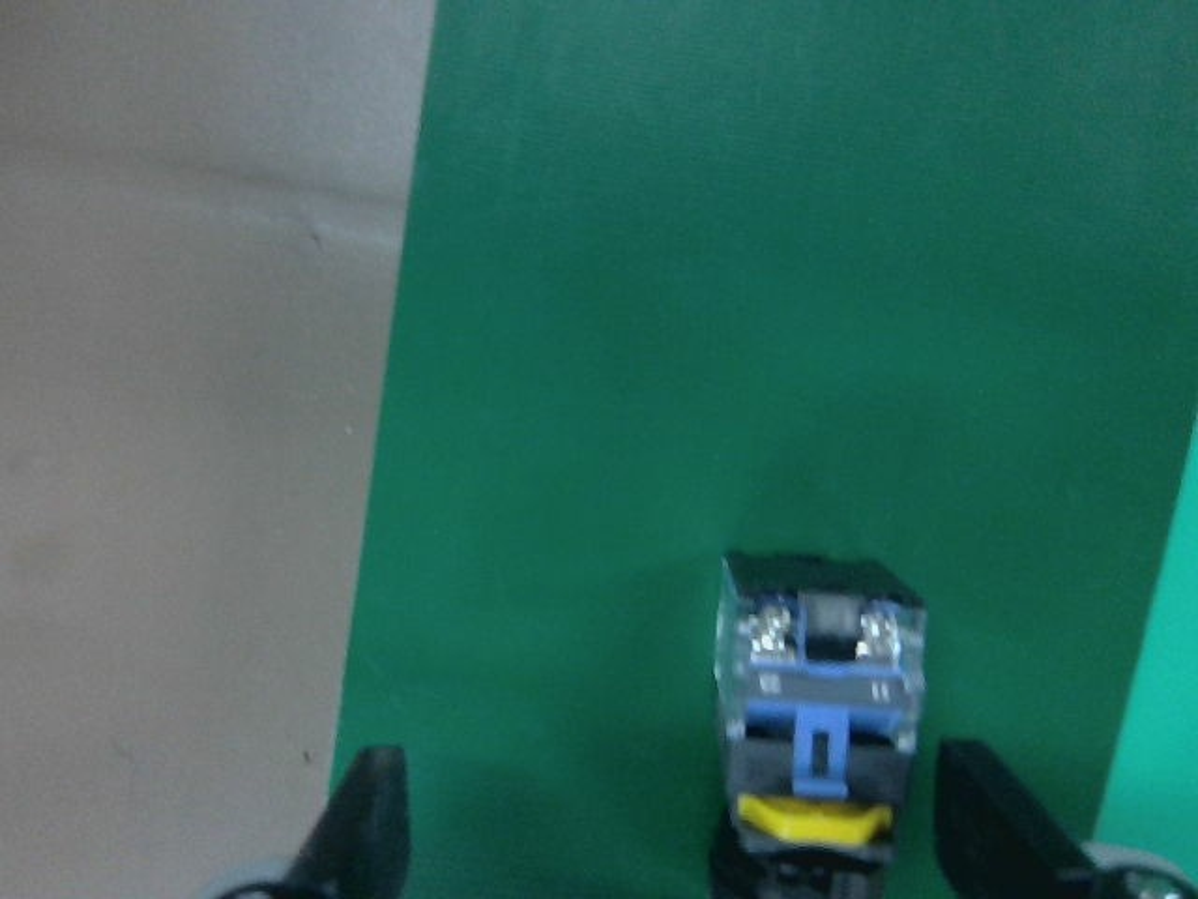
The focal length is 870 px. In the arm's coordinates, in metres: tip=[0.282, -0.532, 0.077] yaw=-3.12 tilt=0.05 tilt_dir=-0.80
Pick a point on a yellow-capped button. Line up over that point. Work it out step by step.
Yellow-capped button: at (792, 819)
Going straight down, the gripper lands at: (667, 755)
Offset right in the image ~ 0.020 m
Offset up in the image ~ 0.000 m
Image right, in the arm's axes = (cos(yaw), sin(yaw)) = (cos(-3.12), sin(-3.12)) = (-1.000, -0.022)
Image up, in the arm's axes = (-sin(yaw), cos(yaw)) = (0.022, -1.000)
Move = offset right * image right + offset up * image up = 0.020 * (-1.000, -0.022) + 0.000 * (0.022, -1.000) = (-0.020, 0.000) m
Goal = tip + move = (0.282, -0.532) + (-0.020, 0.000) = (0.262, -0.532) m
Distance to move = sqrt((-0.020)**2 + 0.000**2) = 0.02000 m
Lined up before moving (within 0.02 m)? 0.02000 >= 0.02, so no
